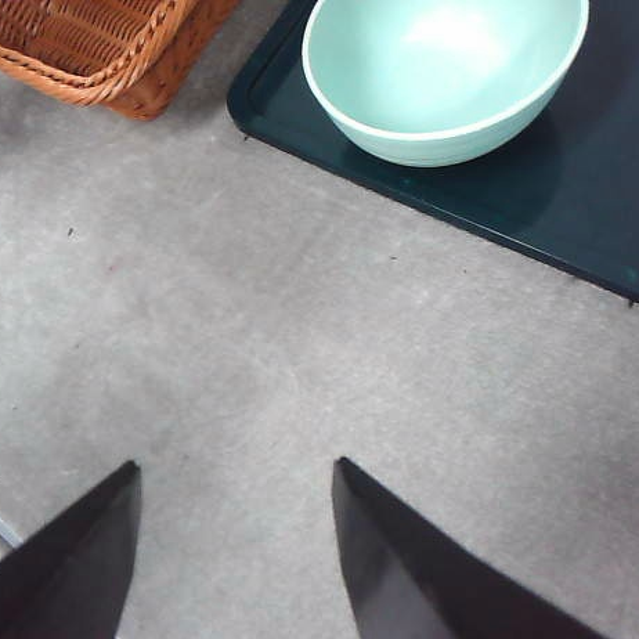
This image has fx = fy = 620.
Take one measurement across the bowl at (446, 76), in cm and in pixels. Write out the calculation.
Real size ≈ 10.4 cm
Edges: (307, 83), (560, 83)
Apparent size = 560 - 307 = 253 px
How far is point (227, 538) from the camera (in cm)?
29.0
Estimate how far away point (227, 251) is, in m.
0.342
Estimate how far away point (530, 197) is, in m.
0.294
